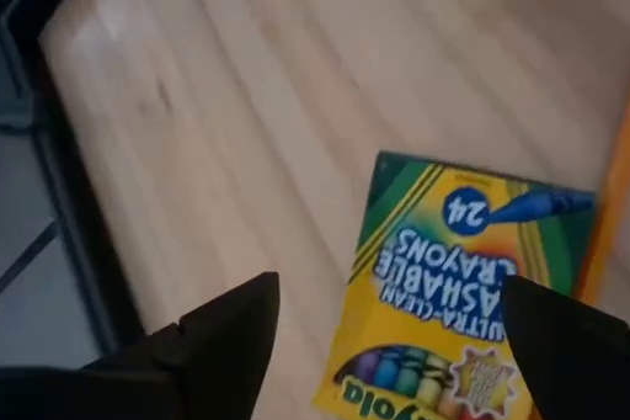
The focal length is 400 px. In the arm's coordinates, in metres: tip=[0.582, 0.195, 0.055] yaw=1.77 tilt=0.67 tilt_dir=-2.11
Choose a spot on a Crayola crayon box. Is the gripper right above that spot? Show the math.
Crayola crayon box: at (459, 306)
Going straight down, the gripper lands at: (421, 291)
Gap right in the image ≈ 0.011 m
Gap up in the image ≈ -0.004 m
Image right, in the arm's axes = (cos(yaw), sin(yaw)) = (cos(1.77), sin(1.77)) = (-0.198, 0.980)
Image up, in the arm's axes = (-sin(yaw), cos(yaw)) = (-0.980, -0.198)
Move = gap right · image right + gap up · image up = 0.011 · (-0.198, 0.980) + (-0.004) · (-0.980, -0.198) = (0.002, 0.012) m
Target = tip + move = (0.582, 0.195) + (0.002, 0.012) = (0.584, 0.207) m
Length of the move = √(0.002² + 0.012²) = 0.012 m
Lined up (within 0.02 m)? 0.012 < 0.02, so yes
